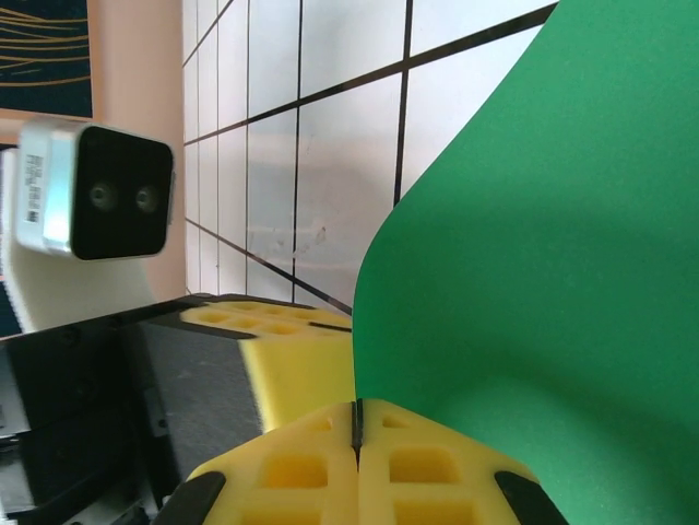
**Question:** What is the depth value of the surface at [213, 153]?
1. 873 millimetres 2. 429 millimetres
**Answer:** 2

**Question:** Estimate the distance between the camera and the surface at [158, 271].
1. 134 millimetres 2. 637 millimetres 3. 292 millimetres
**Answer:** 2

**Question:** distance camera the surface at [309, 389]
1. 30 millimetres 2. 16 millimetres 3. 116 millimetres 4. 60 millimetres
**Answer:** 3

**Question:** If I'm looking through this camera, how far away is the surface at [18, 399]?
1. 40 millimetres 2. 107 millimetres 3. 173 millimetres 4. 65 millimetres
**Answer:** 2

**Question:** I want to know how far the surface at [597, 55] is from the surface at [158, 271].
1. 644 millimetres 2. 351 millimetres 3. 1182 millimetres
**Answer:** 1

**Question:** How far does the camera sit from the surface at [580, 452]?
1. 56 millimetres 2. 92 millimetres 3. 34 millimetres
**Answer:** 2

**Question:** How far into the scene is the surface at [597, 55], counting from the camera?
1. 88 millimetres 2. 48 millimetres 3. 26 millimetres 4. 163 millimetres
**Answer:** 1

